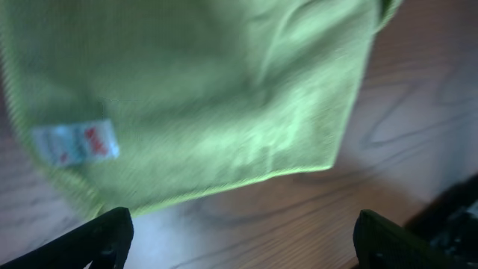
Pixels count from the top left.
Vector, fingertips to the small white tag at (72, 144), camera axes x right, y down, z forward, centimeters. (-9.4, -2.8, 4.0)
